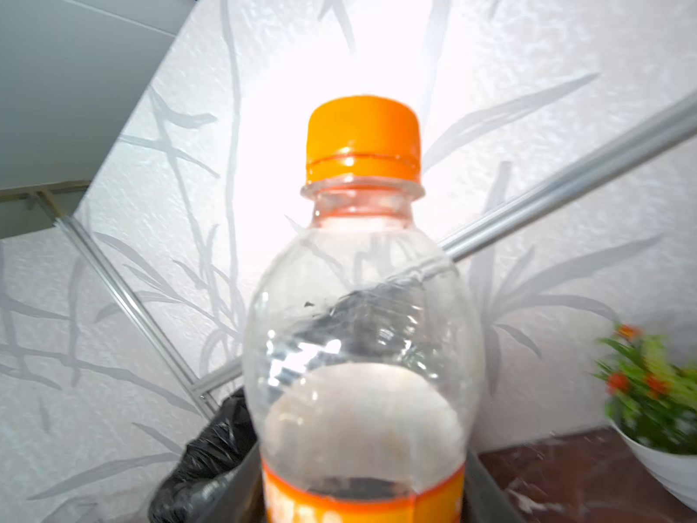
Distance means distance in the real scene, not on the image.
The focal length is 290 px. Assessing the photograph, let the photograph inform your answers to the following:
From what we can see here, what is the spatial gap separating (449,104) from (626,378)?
0.408 m

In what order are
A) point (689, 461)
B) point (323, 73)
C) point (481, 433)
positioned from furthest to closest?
point (481, 433)
point (323, 73)
point (689, 461)

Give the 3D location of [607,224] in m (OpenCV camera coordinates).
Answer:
(0.362, -0.048, 0.400)

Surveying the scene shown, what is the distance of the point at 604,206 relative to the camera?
0.394 metres

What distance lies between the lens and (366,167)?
3.01 inches

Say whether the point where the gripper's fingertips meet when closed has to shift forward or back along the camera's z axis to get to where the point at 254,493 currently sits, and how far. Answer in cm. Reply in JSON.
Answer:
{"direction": "back", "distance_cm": 2.7}

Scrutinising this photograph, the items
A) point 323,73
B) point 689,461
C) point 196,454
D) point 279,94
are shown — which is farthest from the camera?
point 279,94

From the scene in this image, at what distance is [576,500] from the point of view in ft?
1.374

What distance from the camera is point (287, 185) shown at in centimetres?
55.9

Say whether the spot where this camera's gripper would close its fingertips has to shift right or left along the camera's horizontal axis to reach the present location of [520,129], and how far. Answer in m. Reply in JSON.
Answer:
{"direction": "right", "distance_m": 0.236}

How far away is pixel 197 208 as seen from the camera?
0.653 metres

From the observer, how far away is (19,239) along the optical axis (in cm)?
72.2

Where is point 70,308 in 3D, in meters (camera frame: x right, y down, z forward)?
(-0.680, 0.108, 0.737)

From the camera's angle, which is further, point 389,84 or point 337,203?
point 389,84

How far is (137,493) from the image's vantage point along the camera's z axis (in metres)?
0.687

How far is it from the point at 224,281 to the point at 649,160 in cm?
76.7

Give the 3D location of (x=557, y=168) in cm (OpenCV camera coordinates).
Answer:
(29.1, -12.1, 39.9)

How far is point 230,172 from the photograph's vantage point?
59.3 cm

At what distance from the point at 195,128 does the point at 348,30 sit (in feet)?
1.131

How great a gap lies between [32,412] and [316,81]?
0.835 m

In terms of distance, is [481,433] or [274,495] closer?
[274,495]

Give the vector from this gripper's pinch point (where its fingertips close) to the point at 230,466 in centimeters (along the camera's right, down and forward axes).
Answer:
(-16.5, 21.4, 31.6)

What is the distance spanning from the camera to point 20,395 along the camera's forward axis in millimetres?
618

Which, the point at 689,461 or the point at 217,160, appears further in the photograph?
the point at 217,160

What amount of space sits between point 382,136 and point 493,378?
59.3cm

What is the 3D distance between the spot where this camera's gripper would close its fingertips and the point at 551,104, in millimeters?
459

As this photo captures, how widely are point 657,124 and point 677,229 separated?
13.5 centimetres
